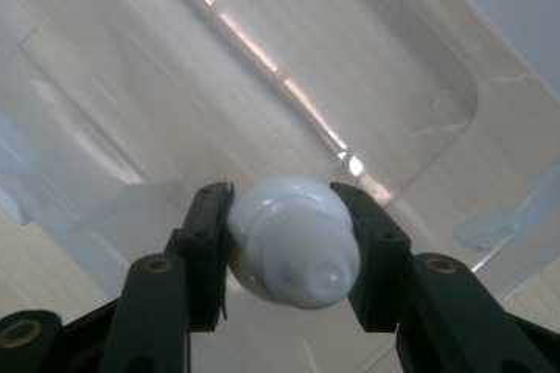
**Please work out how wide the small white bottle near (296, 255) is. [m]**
0.027 m

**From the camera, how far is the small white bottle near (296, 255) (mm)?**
66 mm

